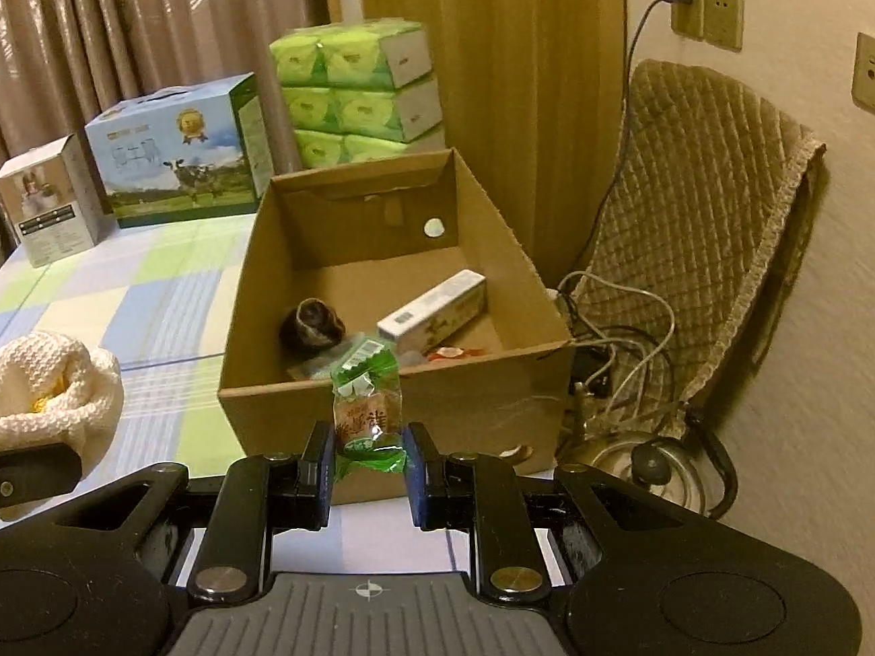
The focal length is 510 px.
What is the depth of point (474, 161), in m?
0.91
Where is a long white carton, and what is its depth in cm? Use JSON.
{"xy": [434, 305], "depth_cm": 46.4}
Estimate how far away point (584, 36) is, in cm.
78.5
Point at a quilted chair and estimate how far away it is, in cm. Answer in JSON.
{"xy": [700, 245], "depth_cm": 64.7}
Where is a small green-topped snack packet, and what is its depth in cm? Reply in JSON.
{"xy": [368, 408], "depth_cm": 14.6}
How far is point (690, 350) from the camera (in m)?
0.69
